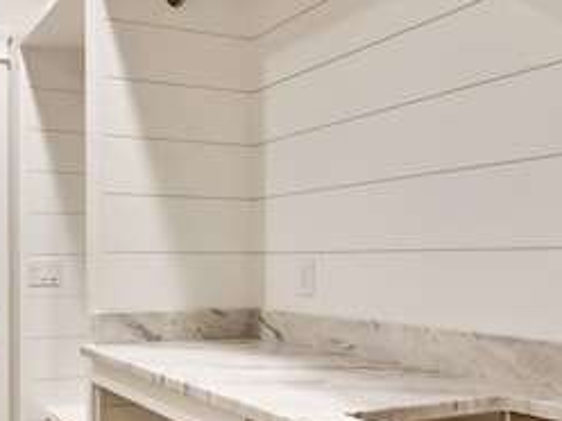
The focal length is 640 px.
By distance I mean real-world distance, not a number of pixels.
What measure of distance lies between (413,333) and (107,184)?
3.17ft

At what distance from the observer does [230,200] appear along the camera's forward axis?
2230 mm

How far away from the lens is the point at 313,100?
6.80 ft

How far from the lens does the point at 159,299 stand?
203 cm

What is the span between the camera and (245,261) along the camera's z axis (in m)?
2.24

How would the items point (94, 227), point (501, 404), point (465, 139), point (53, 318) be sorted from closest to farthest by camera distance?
1. point (501, 404)
2. point (465, 139)
3. point (94, 227)
4. point (53, 318)

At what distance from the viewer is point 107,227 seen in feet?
6.40

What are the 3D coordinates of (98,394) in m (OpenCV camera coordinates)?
(-0.56, 0.57, 1.88)

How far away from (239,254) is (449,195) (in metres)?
0.78

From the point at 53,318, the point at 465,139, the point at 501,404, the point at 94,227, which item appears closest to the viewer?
the point at 501,404

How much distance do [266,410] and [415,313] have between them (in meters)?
0.70

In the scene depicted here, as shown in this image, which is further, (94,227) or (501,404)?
(94,227)

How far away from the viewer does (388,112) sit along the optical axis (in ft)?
6.06

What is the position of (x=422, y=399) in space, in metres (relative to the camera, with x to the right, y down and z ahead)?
(0.25, 0.35, 1.27)

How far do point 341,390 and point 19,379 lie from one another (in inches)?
73.8

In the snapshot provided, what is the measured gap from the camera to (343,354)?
189 centimetres

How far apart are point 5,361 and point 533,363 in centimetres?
211

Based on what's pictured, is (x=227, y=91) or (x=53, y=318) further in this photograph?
(x=53, y=318)

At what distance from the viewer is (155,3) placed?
6.95ft

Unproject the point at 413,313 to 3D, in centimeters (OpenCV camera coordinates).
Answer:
(31, 26, 174)

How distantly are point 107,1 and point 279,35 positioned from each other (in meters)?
0.57

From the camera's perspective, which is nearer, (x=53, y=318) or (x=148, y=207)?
(x=148, y=207)

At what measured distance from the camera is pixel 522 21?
155 cm
